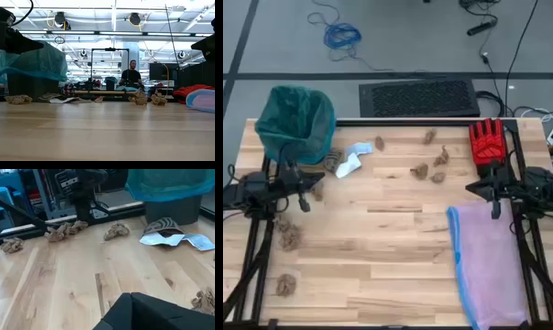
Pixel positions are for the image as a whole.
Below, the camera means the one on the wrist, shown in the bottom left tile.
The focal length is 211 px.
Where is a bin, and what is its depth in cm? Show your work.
Location: (172, 209)
Edge pixels: (145, 215), (199, 209)
Apparent span = sqrt((199 - 145)^2 + (215 - 209)^2) = 54 px
Real span ≈ 15.6 cm
Depth = focal length * real span / apparent span = 211 * 15.6 / 54 = 61.0 cm
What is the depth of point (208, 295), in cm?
33.8
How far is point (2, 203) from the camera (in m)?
0.670
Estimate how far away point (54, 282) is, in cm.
46.3
